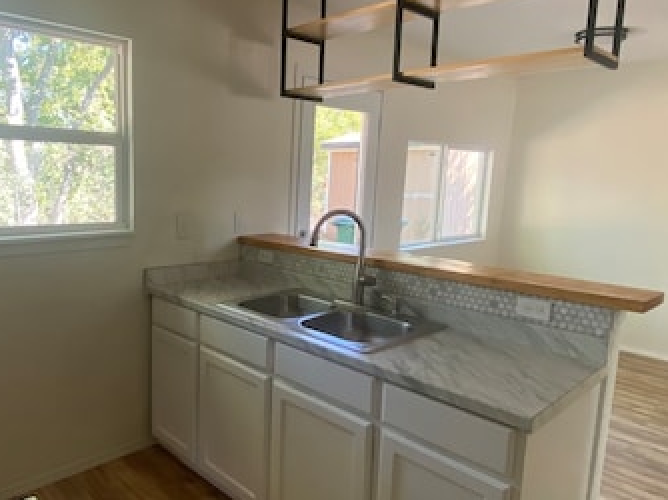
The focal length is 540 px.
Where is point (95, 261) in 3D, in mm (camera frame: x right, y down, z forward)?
(-1148, 53, 2447)

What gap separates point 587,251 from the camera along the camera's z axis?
531cm

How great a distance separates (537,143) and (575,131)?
346mm

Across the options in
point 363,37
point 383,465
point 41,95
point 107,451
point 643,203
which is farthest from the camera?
point 643,203

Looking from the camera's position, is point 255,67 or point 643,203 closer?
point 255,67

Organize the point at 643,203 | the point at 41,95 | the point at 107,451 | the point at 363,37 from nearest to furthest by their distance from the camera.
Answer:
the point at 41,95, the point at 107,451, the point at 363,37, the point at 643,203

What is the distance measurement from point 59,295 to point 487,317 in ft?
6.05

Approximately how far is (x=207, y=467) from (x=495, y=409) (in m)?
1.51

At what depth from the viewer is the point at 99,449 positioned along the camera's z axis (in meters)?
2.61

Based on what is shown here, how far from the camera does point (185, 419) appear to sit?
8.47 feet

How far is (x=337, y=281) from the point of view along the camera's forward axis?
2643 mm

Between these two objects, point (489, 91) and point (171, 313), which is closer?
point (171, 313)

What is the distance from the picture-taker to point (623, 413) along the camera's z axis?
3820mm

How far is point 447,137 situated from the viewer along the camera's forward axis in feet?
15.9

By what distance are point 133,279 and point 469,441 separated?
176 centimetres

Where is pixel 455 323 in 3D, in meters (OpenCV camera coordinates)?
(0.46, 0.29, 2.25)

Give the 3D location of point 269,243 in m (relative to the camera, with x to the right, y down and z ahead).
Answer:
(-0.37, -0.04, 2.90)

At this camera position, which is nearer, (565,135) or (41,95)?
(41,95)

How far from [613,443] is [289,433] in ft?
7.21

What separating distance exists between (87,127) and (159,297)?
34.9 inches

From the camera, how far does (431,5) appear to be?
223cm

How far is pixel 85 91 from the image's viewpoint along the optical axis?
2379 millimetres

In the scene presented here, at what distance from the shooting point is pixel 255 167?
3099mm
